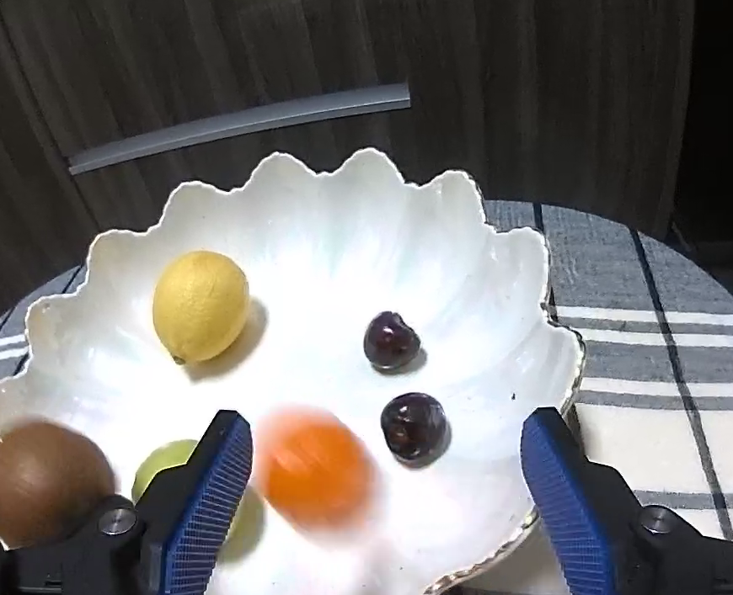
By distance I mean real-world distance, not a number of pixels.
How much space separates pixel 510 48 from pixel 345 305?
50.0cm

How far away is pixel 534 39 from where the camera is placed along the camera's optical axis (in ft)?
1.97

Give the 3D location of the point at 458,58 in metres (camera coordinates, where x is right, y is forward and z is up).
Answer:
(0.121, 0.631, 0.317)

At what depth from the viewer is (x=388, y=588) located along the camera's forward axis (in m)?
0.16

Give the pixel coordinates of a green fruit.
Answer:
(163, 464)

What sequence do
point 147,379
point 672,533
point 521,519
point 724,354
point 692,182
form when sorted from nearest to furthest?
1. point 672,533
2. point 521,519
3. point 724,354
4. point 147,379
5. point 692,182

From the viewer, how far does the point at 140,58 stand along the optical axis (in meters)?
0.64

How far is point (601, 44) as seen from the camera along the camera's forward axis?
591mm

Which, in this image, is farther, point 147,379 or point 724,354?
point 147,379

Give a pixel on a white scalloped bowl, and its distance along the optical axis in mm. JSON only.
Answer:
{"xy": [294, 224], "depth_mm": 315}

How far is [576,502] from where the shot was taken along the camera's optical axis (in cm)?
8.2

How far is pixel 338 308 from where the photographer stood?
29.9 centimetres

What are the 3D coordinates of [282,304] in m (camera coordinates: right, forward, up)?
(-0.050, 0.308, -0.004)

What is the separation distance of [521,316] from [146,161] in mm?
723

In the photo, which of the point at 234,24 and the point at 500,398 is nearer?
the point at 500,398

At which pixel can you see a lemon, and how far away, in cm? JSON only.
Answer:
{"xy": [201, 304], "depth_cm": 25.8}

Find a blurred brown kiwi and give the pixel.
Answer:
[41,485]

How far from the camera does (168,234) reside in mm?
311

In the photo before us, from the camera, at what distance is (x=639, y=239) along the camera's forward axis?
11.90 inches

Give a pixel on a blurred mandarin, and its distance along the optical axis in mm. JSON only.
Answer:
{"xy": [317, 474], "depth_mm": 194}

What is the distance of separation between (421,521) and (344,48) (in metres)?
0.61

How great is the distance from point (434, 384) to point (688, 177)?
0.63m
